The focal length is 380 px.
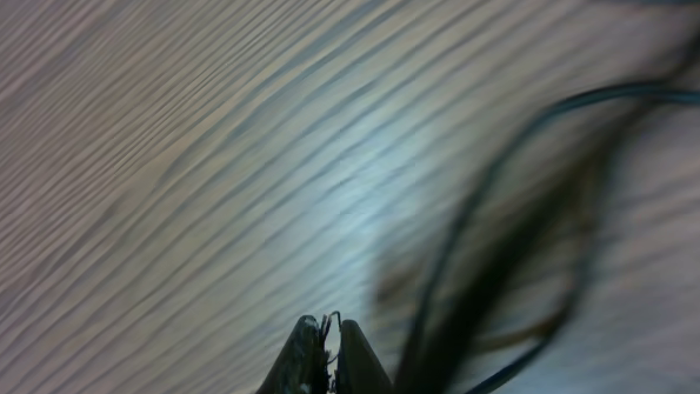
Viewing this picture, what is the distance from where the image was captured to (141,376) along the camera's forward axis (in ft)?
0.655

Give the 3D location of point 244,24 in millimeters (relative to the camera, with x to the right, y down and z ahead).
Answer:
(-52, -84, 183)

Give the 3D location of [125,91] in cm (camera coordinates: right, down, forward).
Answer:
(-11.9, -5.6, 19.7)

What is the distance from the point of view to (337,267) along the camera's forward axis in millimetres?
177

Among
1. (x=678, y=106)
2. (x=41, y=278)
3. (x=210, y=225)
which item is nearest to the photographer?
(x=678, y=106)

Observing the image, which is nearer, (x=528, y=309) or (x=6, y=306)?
(x=528, y=309)

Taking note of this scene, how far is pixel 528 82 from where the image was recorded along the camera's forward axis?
0.160 meters

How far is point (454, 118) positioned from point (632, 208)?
78mm

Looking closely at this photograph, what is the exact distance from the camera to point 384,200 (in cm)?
17.2

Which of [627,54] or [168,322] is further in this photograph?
[168,322]

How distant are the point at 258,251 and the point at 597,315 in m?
0.149

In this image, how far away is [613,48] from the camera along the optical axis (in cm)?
15.3

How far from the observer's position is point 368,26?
0.563 feet

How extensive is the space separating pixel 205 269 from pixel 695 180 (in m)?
0.214

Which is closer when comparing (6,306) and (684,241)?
(684,241)

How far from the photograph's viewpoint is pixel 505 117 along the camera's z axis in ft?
0.530

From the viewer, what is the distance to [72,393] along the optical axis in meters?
0.209

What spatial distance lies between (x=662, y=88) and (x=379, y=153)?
112 mm

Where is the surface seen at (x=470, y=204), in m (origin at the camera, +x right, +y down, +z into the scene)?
(0.051, 0.003, 0.165)

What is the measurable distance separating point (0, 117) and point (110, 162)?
0.267 feet

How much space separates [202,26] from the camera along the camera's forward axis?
18.7 cm

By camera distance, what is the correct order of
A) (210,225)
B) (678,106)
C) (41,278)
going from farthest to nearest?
(41,278) > (210,225) > (678,106)

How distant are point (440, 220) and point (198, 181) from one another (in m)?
0.120
